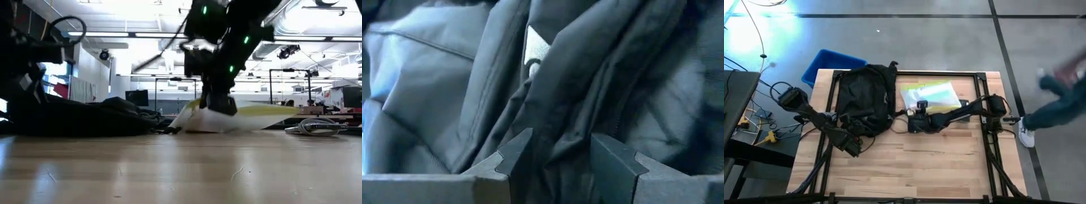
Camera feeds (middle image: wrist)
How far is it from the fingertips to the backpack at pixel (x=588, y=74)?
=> 1.6in
